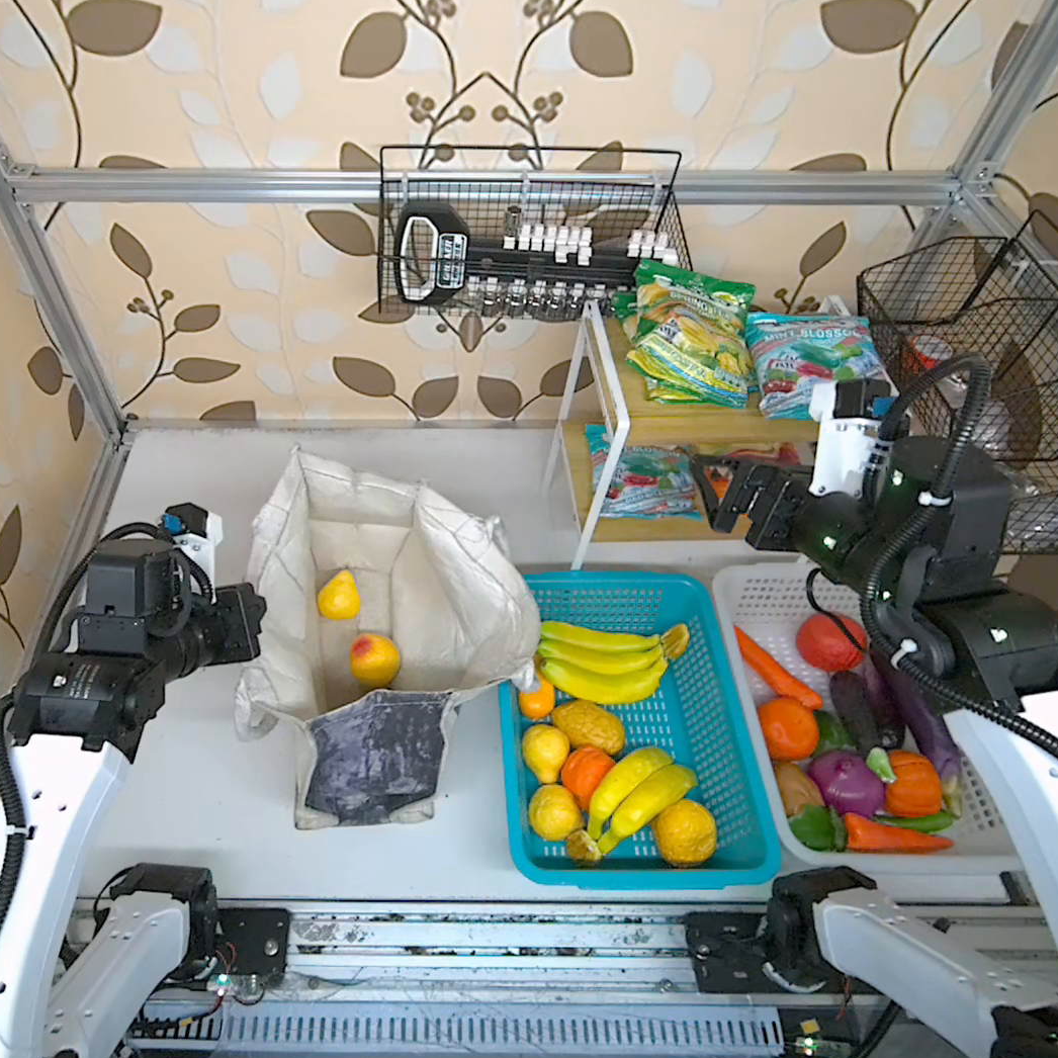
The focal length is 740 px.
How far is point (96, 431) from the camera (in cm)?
124.3
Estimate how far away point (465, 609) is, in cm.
85.7
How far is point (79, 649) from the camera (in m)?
0.55
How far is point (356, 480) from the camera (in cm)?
81.2
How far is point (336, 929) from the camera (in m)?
0.77
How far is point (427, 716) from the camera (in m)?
0.70
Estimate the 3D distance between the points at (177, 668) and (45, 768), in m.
0.14
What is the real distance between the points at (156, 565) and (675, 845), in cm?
59.5
